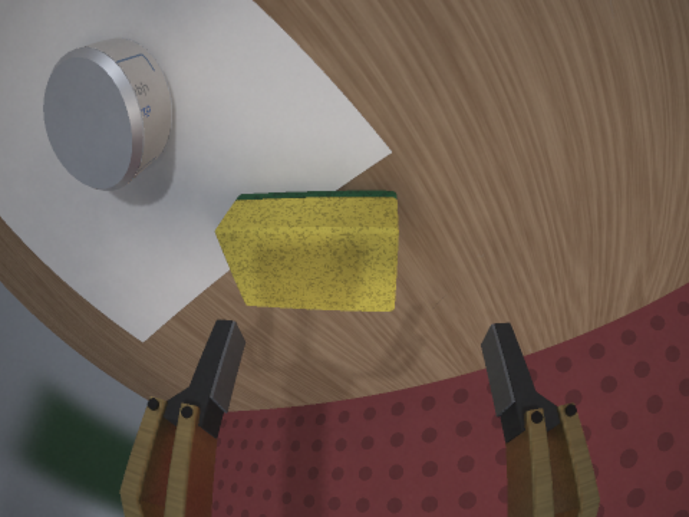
<question>How far into the scene is the spot at (205, 283), counting from the camera?</question>
<answer>23.6 centimeters.</answer>
<question>Which is the more faraway one, the spot at (231, 309) or the can near (108, 112)?</question>
<answer>The spot at (231, 309).</answer>
<question>Tell me the distance between the can near (108, 112) and the spot at (205, 283).</question>
<answer>15.7 centimeters.</answer>
<question>Report the depth value at the sponge near (313, 249).</question>
<answer>15.0 centimeters.</answer>
